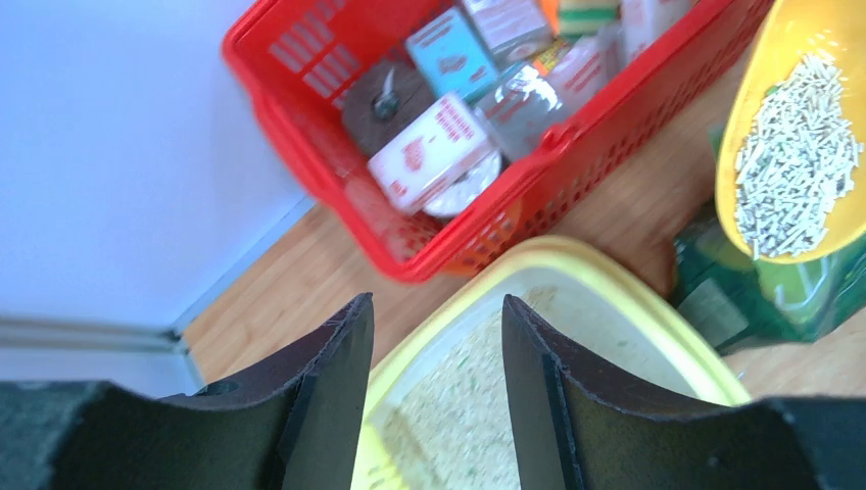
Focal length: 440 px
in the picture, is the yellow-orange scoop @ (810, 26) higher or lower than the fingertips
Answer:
The yellow-orange scoop @ (810, 26) is higher in the picture.
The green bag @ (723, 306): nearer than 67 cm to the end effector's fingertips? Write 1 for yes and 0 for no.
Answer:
1
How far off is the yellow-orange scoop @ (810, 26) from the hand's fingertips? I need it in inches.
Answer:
I estimate 6.6 in.
